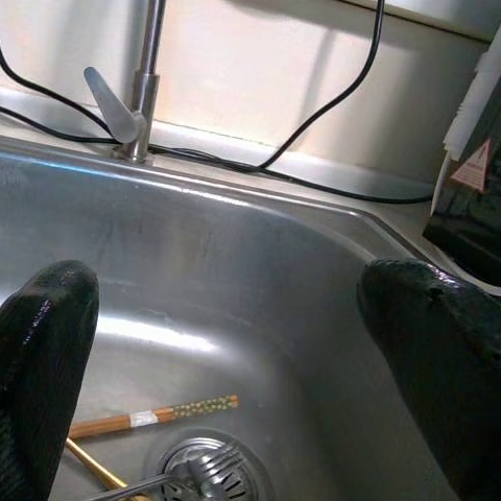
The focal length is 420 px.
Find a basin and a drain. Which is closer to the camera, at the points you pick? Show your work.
Basin: pixel (227, 279), depth ≈ 41.0 cm
Drain: pixel (238, 485), depth ≈ 32.1 cm
Comparison: 32.1 < 41.0
Closer: drain
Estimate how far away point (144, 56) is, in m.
0.40
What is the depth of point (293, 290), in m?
0.39
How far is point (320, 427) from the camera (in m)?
0.36
